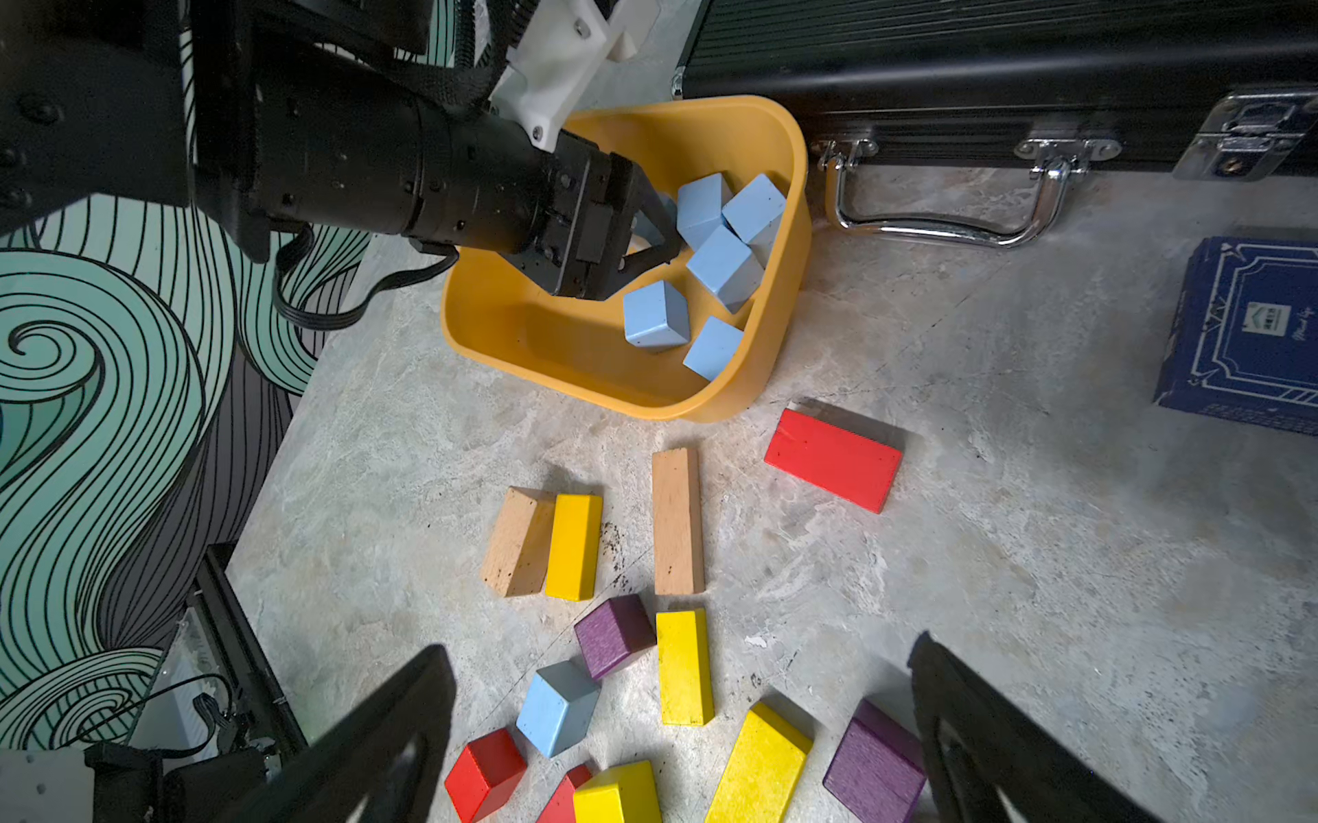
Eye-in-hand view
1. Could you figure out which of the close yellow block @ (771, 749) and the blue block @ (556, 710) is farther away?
The blue block sits farther back.
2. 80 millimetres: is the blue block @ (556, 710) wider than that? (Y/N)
N
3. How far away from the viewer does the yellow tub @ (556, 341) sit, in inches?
It's roughly 13.6 inches from the lens.
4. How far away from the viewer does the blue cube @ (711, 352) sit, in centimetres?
That's 25.0 centimetres.
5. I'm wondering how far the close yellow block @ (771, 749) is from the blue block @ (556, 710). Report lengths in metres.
0.114 metres or so.
